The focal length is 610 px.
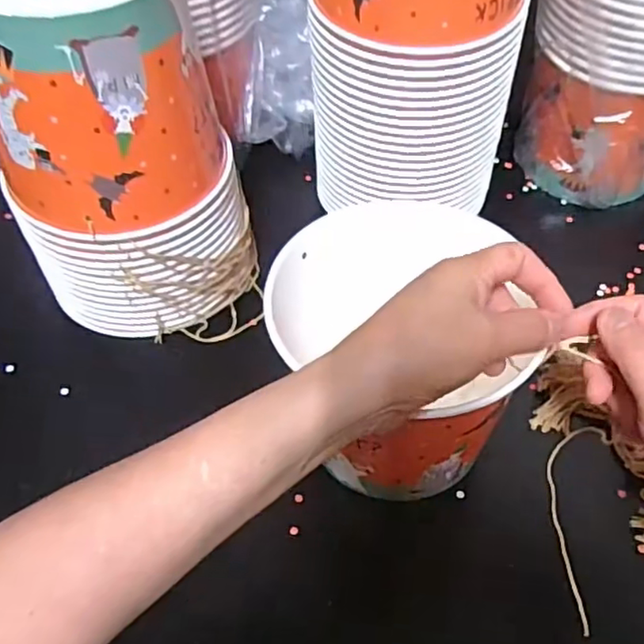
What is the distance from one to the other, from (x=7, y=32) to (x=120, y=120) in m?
0.066

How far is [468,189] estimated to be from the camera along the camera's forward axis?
56.9 cm

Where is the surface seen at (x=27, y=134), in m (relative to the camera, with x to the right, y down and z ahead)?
(-0.170, -0.107, 0.377)

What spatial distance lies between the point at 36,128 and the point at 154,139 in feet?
0.212

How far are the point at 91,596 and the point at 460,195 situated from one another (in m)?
0.452

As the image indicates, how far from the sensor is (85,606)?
0.240m

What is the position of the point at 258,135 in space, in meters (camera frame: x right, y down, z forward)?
(-0.055, -0.165, 0.572)

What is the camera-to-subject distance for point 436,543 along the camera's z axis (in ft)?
1.577

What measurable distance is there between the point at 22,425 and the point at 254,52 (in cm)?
36.6

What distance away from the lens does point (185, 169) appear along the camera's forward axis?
0.422 m

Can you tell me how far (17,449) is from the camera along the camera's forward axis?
1.518ft

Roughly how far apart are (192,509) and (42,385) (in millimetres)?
290

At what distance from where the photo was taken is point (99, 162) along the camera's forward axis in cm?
38.7

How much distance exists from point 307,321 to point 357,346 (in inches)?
5.86

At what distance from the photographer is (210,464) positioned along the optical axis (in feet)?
0.808

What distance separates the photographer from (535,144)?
59.2 cm

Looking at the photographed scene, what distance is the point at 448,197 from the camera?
22.10 inches

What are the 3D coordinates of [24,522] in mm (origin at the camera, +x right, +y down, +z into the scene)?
(-120, 82, 251)
